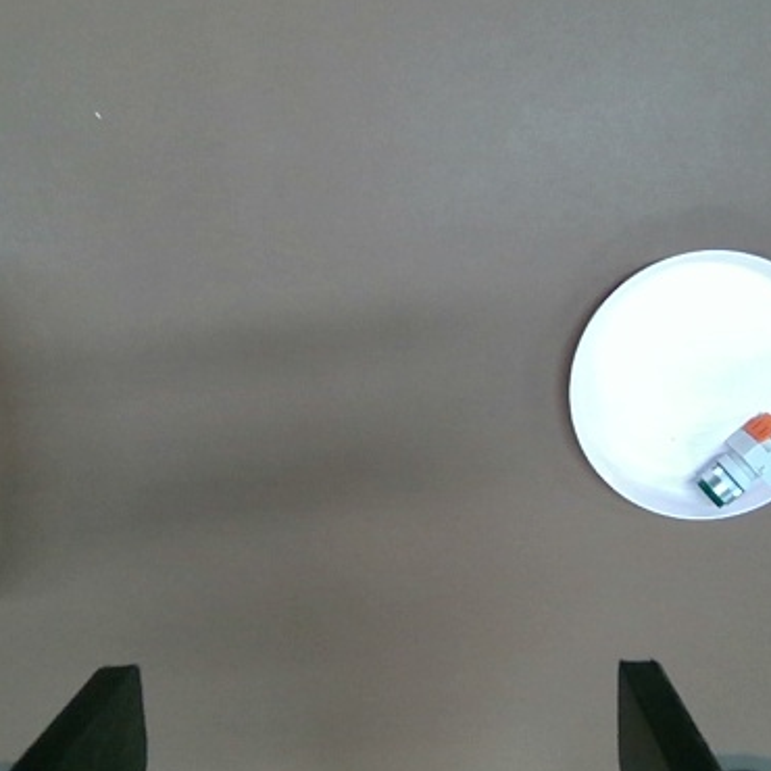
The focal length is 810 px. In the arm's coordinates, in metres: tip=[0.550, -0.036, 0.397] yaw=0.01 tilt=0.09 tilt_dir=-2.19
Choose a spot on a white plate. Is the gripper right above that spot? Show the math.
White plate: pixel (713, 338)
Going straight down, the gripper lands at: (444, 360)
Gap right in the image: about 0.183 m
Gap up in the image: about 0.015 m
Image right, in the arm's axes = (cos(yaw), sin(yaw)) = (cos(0.01), sin(0.01)) = (1.000, 0.010)
Image up, in the arm's axes = (-sin(yaw), cos(yaw)) = (-0.010, 1.000)
Move = gap right * image right + gap up * image up = 0.183 * (1.000, 0.010) + 0.015 * (-0.010, 1.000) = (0.183, 0.017) m
New position = tip + move = (0.550, -0.036) + (0.183, 0.017) = (0.733, -0.019) m
Length of the move = sqrt(0.183^2 + 0.017^2) = 0.184 m
Lined up (within 0.02 m)? 0.184 >= 0.02, so no
